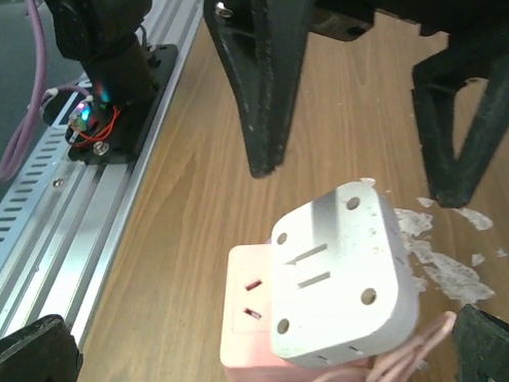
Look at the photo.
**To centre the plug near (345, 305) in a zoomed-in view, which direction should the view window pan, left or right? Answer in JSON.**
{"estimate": "right"}

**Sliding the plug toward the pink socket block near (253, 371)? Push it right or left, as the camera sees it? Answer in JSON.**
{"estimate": "left"}

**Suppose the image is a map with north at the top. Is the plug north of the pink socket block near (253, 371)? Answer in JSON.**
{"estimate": "yes"}

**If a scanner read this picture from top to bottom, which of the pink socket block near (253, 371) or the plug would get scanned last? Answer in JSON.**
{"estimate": "the pink socket block"}

